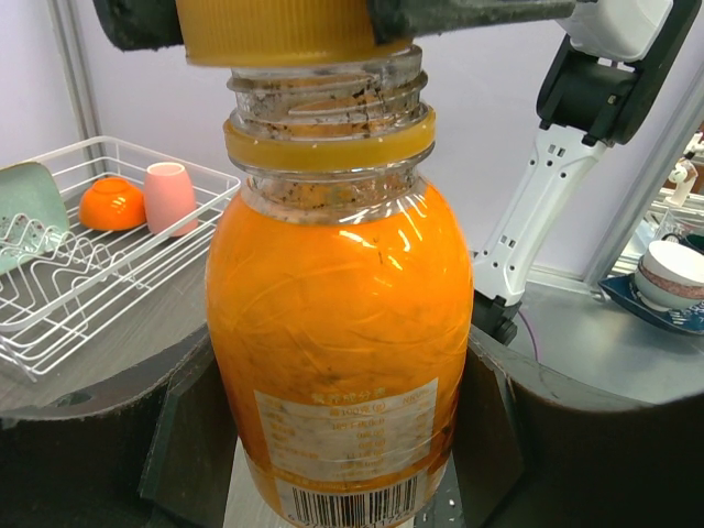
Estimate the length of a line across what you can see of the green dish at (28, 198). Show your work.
Physical size ≈ 13.6 cm
Edge pixels: (34, 162), (34, 255)
Size in the image = 255 - 162 = 93 px
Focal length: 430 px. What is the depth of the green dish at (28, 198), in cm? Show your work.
Depth = focal length · physical size / size in the image = 430 · 13.6 / 93 = 62.9 cm
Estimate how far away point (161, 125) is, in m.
0.827
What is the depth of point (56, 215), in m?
0.657
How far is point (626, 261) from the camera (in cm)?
86.2
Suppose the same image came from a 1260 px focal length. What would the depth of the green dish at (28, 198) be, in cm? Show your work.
Depth = focal length · physical size / size in the image = 1260 · 13.6 / 93 = 184.3 cm
